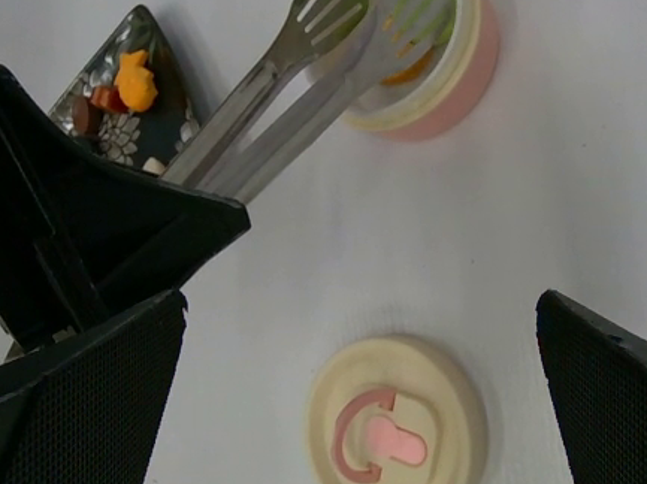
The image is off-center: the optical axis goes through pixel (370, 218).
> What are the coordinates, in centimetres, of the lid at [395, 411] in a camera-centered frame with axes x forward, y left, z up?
34.3, -1.5, -11.3
